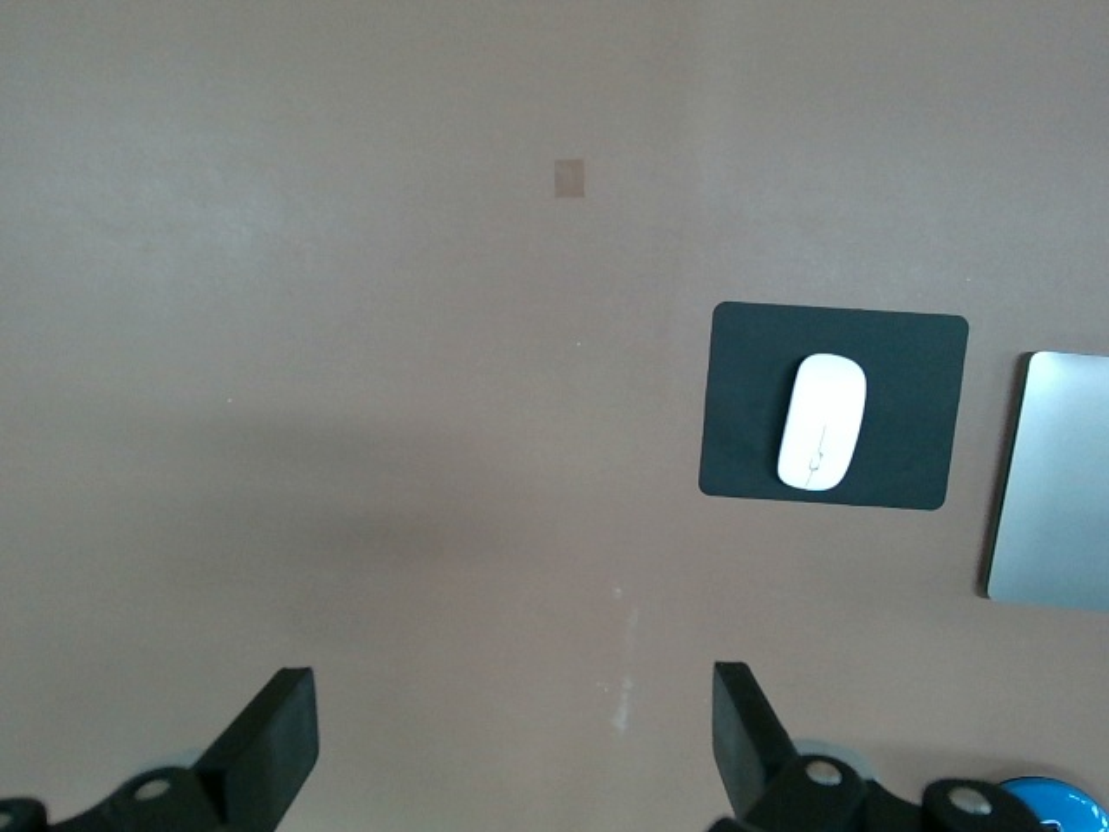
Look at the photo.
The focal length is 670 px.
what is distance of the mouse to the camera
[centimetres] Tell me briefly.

53.6 centimetres or so.

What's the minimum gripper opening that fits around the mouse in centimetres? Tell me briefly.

Something like 5.8 centimetres.

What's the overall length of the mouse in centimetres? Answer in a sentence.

My estimate is 11.1 centimetres.

